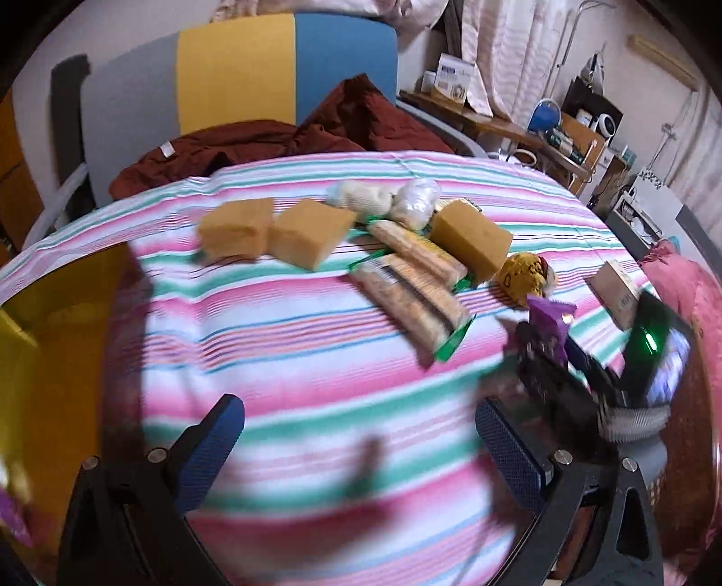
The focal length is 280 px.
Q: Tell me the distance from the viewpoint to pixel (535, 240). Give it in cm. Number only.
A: 34.0
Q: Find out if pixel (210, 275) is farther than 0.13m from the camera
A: Yes
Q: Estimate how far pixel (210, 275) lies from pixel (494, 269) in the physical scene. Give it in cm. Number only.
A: 25.9
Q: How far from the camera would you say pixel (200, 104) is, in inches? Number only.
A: 21.5
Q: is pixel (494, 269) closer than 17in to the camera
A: Yes
